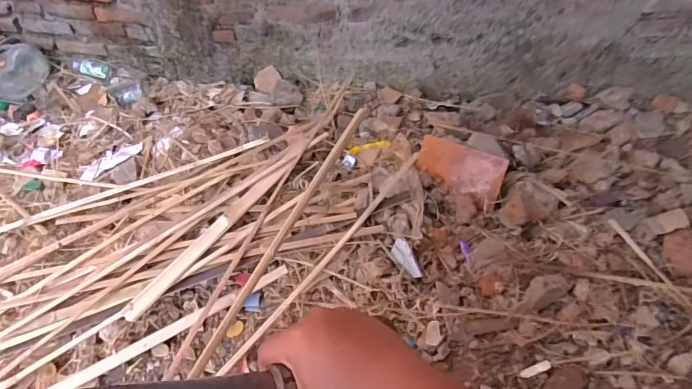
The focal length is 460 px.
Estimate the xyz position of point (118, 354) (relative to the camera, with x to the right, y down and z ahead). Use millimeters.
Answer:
(-436, 305, 859)

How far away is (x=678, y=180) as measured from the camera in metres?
1.128

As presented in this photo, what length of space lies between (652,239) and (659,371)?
0.891ft

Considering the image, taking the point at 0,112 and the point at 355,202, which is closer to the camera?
the point at 355,202

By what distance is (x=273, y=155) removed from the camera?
1182 mm

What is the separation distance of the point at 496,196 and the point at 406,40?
54.4 centimetres

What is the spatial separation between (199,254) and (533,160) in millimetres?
813

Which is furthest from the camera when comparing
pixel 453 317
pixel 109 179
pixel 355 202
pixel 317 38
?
pixel 317 38

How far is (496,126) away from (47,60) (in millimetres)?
1495

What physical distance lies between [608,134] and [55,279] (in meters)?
1.403

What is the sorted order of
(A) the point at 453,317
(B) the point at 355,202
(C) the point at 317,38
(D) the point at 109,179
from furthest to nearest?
(C) the point at 317,38 > (D) the point at 109,179 > (B) the point at 355,202 > (A) the point at 453,317

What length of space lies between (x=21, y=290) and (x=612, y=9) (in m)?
1.556

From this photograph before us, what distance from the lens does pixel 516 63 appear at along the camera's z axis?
1.337 metres

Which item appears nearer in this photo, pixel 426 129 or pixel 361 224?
pixel 361 224

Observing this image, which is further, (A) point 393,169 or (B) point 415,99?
(B) point 415,99

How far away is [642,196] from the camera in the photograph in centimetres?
109.7

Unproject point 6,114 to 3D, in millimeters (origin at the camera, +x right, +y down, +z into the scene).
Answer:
(-1094, -257, 1391)

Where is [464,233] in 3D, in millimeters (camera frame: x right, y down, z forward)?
(260, 85, 1049)

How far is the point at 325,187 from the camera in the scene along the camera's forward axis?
104.8 centimetres

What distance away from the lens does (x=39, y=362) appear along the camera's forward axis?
0.841m

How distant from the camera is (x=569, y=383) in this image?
0.837m

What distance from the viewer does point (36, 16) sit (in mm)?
1473

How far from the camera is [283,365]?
342mm
